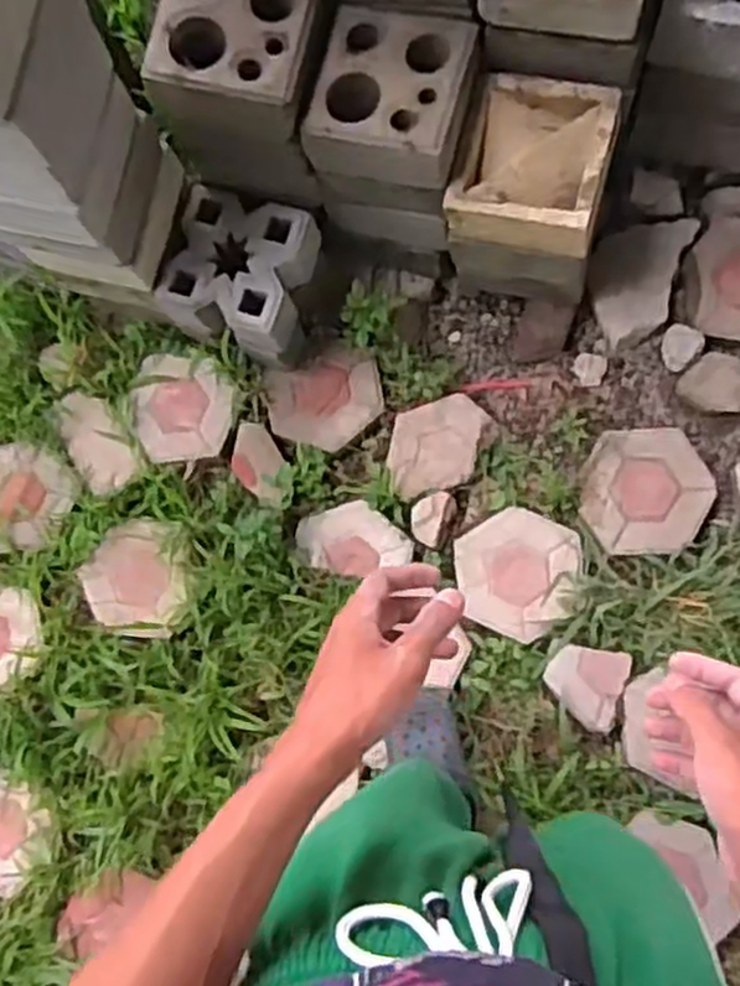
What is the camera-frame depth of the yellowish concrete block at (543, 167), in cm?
125.7
